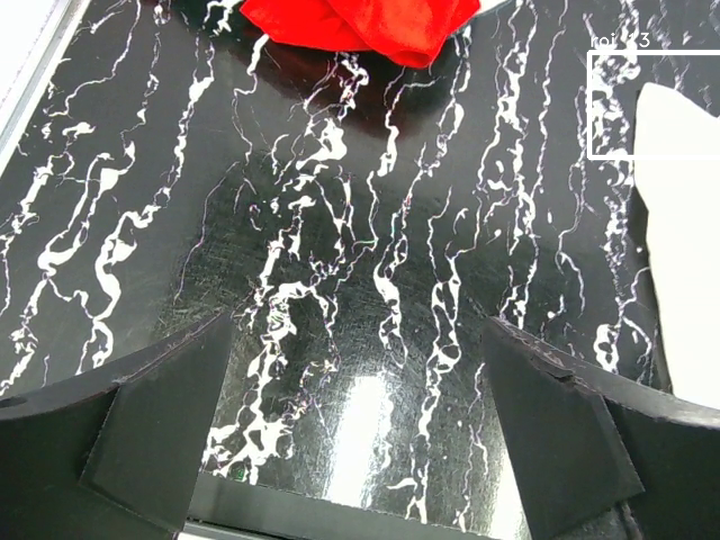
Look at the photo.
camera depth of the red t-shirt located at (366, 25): 34.6 cm
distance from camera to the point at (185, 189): 36.2 cm
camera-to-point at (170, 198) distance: 35.8 cm
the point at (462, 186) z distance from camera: 41.3 cm
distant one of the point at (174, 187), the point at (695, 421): the point at (174, 187)
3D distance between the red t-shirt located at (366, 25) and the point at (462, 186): 16.2 cm
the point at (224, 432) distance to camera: 33.2 cm
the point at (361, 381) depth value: 35.9 cm
